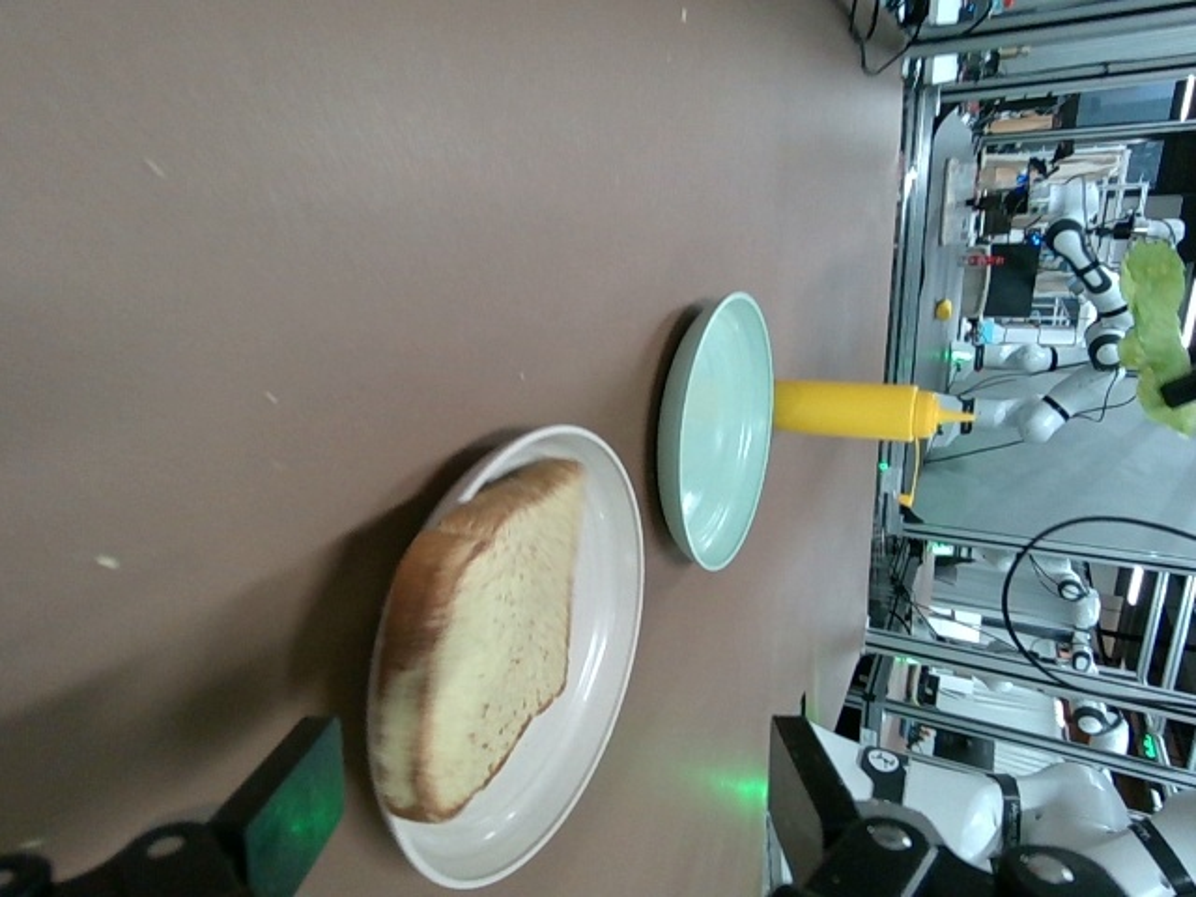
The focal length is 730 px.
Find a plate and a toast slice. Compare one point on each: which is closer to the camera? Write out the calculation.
Plate: pixel (716, 410), depth ≈ 54.9 cm
Toast slice: pixel (475, 649), depth ≈ 23.8 cm
Compare the depths: 23.8 < 54.9
Answer: toast slice
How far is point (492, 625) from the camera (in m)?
0.25
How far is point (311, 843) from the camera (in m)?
0.13
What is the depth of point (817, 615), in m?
1.08
